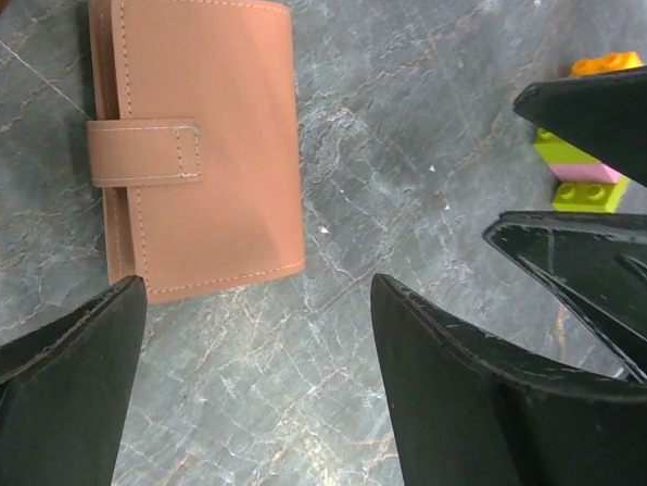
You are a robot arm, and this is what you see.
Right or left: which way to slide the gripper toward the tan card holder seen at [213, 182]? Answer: left
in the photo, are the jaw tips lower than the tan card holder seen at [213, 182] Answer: yes
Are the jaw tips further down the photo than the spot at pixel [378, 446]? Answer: no
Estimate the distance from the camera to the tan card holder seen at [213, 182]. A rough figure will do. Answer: 7 inches
